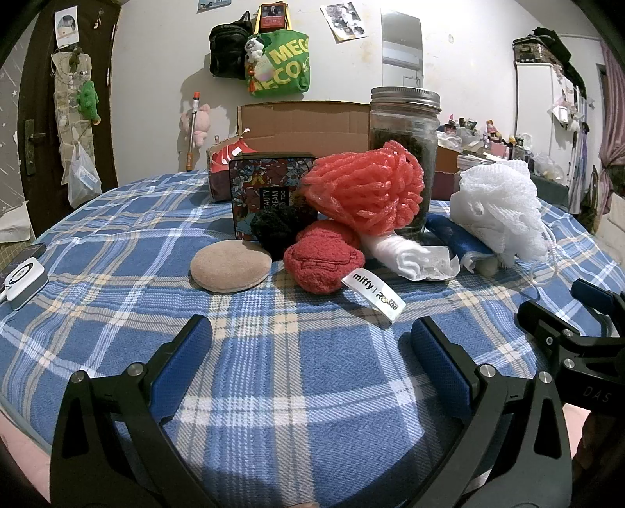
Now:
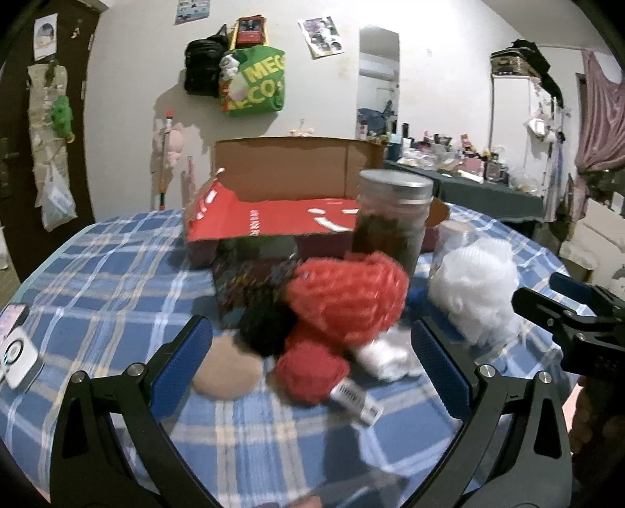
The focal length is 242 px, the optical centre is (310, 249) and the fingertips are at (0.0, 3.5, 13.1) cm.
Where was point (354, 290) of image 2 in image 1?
[366, 166]
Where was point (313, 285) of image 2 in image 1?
[326, 171]
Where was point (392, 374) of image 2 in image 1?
[413, 273]
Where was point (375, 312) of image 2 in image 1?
[390, 189]
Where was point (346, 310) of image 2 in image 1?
[359, 187]
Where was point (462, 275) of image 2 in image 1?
[480, 183]
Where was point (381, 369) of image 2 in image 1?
[399, 258]
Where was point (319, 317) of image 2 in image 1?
[331, 199]
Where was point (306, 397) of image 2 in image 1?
[314, 279]
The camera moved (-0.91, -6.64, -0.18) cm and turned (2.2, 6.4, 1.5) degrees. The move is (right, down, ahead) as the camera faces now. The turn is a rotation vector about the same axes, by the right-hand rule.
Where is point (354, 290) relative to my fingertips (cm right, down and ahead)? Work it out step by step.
In image 1: (366, 166)
Lens distortion: small
With the camera's turn undone = (366, 166) rotated by (-2.2, -6.4, -1.5) degrees = (336, 177)
Shift in y = 177 - 290 = -113 px
Pixels from centre = 177 - 249 = -72 px
Depth = (focal length * move down - pixels from centre * move ahead) / shift = (242 * (-6.64) - (-72) * (-0.18)) / (-113) = (-1606.88 - 12.96) / (-113) = -1619.84 / (-113) = 14.3 cm
Right of the camera = (x - centre x) * depth / focal length = (354 - 310) * 14.3 / 242 = 2.6 cm
Down from the camera = (y - centre y) * depth / focal length = (290 - 249) * 14.3 / 242 = 2.4 cm
Offset = (right, down, depth) - fingertips = (2.6, 2.4, 14.3) - (0.0, 3.5, 13.1) = (2.6, -1.1, 1.2) cm
Between the fingers? maybe
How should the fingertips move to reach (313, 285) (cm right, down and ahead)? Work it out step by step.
In image 1: (326, 171)
Lens distortion: small
With the camera's turn undone = (326, 171) rotated by (-2.2, -6.4, -1.5) degrees = (297, 181)
Shift in y = 181 - 285 = -104 px
Pixels from centre = 181 - 249 = -68 px
Depth = (focal length * move down - pixels from centre * move ahead) / shift = (242 * (-6.64) - (-68) * (-0.18)) / (-104) = (-1606.88 - 12.24) / (-104) = -1619.12 / (-104) = 15.6 cm
Right of the camera = (x - centre x) * depth / focal length = (313 - 310) * 15.6 / 242 = 0.2 cm
Down from the camera = (y - centre y) * depth / focal length = (285 - 249) * 15.6 / 242 = 2.3 cm
Offset = (right, down, depth) - fingertips = (0.2, 2.3, 15.6) - (0.0, 3.5, 13.1) = (0.2, -1.2, 2.5) cm
Between the fingers? no
